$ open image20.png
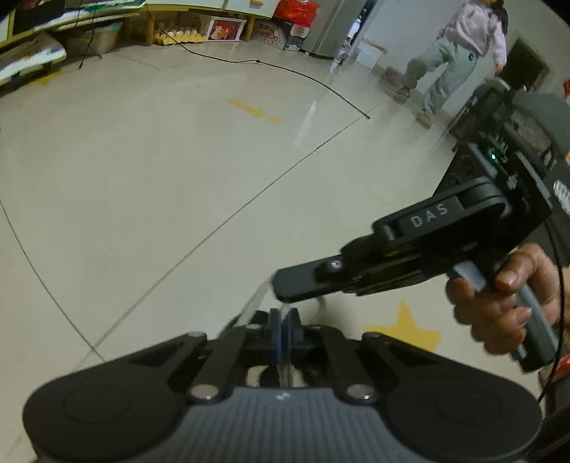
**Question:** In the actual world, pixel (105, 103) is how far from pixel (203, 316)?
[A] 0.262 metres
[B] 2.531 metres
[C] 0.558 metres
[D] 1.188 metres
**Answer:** [C] 0.558 metres

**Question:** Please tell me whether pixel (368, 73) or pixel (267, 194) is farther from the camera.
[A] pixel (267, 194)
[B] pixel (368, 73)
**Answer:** [B] pixel (368, 73)

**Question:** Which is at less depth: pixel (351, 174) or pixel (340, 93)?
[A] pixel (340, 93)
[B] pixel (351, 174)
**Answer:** [B] pixel (351, 174)

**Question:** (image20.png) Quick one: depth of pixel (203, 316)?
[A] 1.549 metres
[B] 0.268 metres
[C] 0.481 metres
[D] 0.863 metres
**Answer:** [B] 0.268 metres

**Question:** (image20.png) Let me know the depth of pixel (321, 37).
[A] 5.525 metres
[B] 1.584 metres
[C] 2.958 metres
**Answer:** [B] 1.584 metres

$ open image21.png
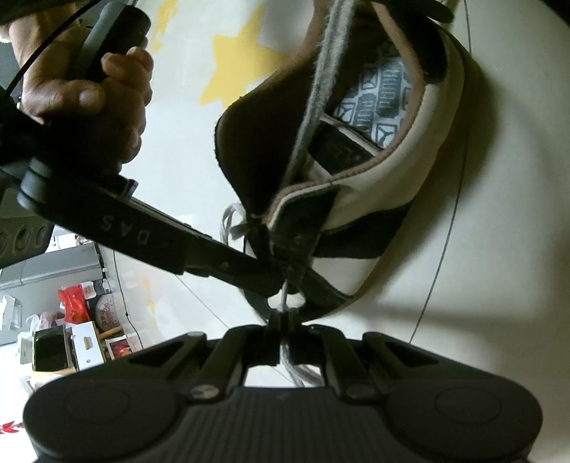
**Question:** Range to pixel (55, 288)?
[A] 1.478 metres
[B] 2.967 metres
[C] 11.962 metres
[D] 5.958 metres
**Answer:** [A] 1.478 metres

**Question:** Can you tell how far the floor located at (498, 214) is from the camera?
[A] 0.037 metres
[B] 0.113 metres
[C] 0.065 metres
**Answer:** [B] 0.113 metres

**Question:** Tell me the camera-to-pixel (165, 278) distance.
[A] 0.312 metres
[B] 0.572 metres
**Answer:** [B] 0.572 metres

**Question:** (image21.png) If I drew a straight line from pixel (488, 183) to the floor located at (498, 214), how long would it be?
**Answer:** 0.019 metres

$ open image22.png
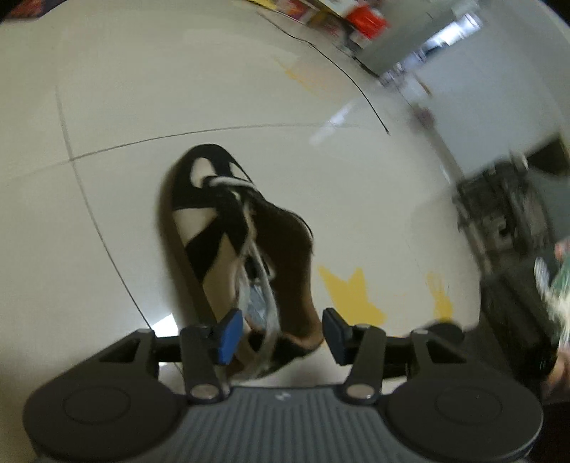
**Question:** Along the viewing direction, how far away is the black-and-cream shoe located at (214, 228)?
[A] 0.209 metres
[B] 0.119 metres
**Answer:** [A] 0.209 metres

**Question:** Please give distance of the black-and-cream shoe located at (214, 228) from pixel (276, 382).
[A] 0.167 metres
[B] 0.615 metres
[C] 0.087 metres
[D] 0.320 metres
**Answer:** [A] 0.167 metres

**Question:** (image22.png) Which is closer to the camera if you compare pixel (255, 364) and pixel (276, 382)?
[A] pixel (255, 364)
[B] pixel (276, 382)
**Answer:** [A] pixel (255, 364)

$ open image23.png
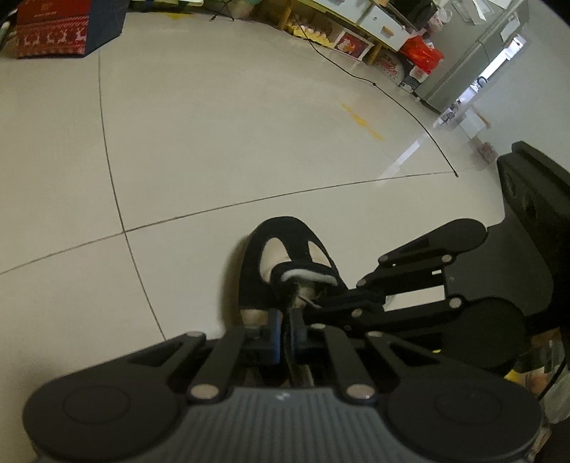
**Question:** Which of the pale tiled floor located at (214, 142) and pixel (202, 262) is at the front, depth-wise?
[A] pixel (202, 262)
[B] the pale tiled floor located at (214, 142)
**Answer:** [A] pixel (202, 262)

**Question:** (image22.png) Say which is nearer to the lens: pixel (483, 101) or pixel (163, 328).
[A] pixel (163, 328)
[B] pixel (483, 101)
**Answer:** [A] pixel (163, 328)

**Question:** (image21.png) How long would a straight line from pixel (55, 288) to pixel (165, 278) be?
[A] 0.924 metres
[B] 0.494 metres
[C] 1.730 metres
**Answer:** [C] 1.730 metres

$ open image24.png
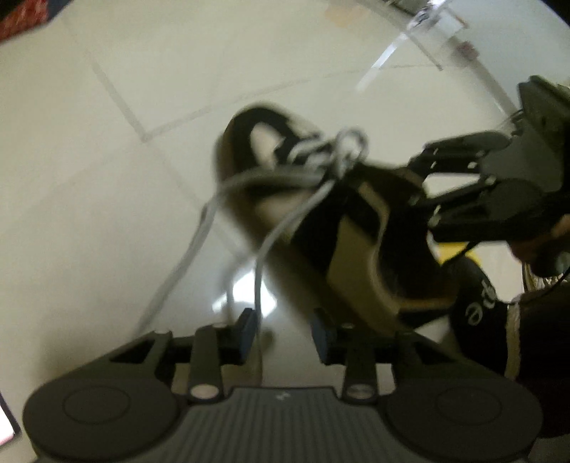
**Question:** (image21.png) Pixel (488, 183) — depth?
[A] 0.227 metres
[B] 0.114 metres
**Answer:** [B] 0.114 metres

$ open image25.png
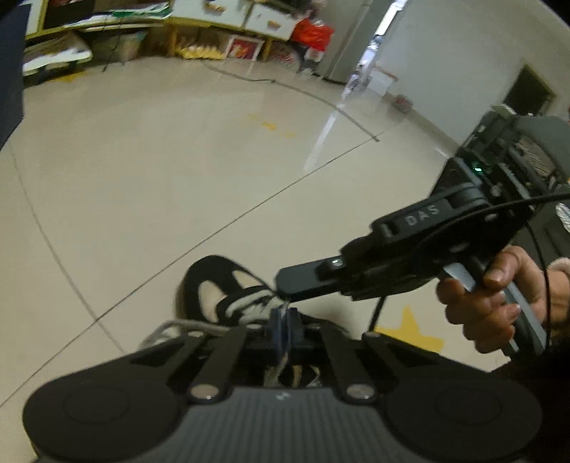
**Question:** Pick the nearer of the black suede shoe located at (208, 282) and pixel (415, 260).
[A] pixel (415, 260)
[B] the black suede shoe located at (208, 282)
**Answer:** [A] pixel (415, 260)

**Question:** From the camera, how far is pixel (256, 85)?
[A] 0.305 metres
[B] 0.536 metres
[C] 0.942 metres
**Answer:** [C] 0.942 metres

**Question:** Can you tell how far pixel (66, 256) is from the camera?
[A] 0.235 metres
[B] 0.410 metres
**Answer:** [A] 0.235 metres

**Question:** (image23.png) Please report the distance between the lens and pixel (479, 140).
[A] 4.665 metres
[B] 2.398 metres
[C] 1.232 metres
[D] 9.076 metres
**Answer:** [B] 2.398 metres

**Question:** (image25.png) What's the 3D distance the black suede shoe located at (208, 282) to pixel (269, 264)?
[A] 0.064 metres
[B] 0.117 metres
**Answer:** [B] 0.117 metres

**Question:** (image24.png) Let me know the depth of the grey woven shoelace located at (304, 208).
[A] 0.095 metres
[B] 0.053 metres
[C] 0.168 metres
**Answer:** [C] 0.168 metres

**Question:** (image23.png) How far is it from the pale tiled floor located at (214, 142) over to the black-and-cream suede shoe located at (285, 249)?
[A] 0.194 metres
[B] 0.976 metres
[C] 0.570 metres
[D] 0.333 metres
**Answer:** [A] 0.194 metres

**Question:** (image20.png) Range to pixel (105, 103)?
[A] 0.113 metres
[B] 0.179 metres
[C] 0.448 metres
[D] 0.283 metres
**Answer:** [C] 0.448 metres

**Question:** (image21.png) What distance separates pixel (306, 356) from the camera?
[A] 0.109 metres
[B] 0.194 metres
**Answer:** [A] 0.109 metres

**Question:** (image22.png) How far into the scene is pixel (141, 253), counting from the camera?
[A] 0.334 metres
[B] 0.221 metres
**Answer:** [B] 0.221 metres

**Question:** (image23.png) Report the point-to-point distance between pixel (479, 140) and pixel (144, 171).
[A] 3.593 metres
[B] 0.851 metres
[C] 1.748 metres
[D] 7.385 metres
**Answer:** [A] 3.593 metres

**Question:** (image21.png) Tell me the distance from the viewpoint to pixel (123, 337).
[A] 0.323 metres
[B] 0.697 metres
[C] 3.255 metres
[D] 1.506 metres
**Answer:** [D] 1.506 metres

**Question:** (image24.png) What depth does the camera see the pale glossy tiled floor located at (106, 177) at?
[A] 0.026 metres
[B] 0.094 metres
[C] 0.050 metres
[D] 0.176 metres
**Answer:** [D] 0.176 metres

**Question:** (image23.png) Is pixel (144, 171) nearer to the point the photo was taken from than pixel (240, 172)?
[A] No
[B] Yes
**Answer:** [B] Yes

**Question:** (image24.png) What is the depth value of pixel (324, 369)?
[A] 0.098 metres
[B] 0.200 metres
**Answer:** [B] 0.200 metres

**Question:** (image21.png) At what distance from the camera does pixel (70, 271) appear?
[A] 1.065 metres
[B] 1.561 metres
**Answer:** [B] 1.561 metres

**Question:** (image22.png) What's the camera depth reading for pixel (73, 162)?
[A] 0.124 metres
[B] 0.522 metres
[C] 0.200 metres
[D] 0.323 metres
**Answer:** [C] 0.200 metres

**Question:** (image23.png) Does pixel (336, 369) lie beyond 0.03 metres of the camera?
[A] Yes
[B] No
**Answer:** [A] Yes

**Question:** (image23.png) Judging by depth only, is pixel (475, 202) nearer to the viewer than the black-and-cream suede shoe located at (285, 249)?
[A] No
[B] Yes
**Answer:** [A] No

